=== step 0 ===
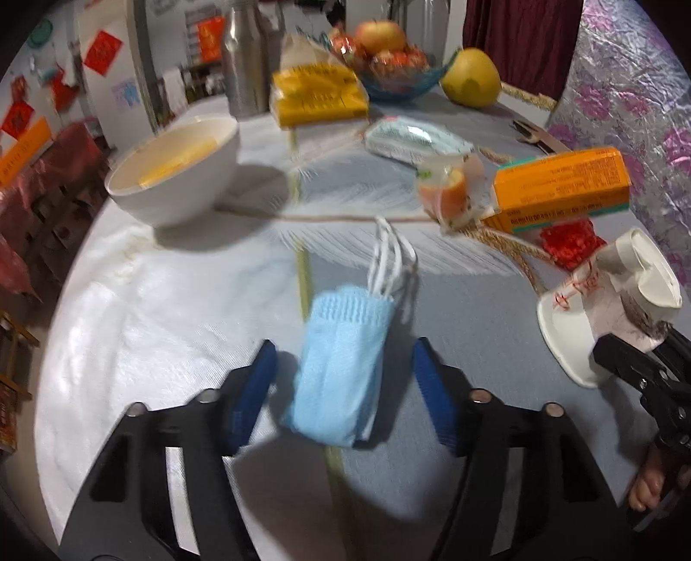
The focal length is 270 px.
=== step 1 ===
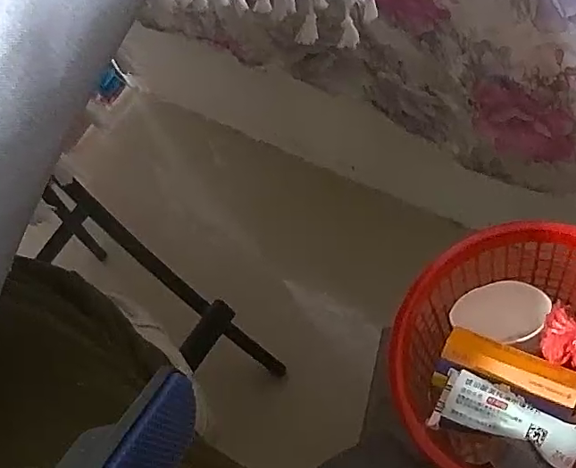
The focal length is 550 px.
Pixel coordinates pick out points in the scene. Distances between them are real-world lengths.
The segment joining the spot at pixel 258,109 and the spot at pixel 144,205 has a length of 367 millimeters.
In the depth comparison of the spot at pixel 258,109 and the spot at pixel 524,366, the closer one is the spot at pixel 524,366.
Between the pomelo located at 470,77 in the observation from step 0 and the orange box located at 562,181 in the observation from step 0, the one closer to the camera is the orange box.
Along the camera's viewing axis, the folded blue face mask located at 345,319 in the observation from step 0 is 98 millimeters out.
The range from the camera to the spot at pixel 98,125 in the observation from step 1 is 1371 millimeters.
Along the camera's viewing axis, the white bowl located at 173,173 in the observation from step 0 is 122 millimeters out.
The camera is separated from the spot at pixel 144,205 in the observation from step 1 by 1205 millimeters.
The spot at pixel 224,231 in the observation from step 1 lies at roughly 1095 millimeters from the camera.
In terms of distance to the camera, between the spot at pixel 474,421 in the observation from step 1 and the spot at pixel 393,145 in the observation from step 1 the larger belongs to the spot at pixel 393,145 in the observation from step 1.
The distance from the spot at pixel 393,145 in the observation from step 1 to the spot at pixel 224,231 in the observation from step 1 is 429 millimeters.
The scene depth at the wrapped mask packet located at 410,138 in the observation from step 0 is 201 millimeters.
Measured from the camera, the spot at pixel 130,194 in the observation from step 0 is 115 millimeters away.
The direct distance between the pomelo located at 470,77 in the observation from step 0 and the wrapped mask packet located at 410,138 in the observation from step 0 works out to 314 millimeters.
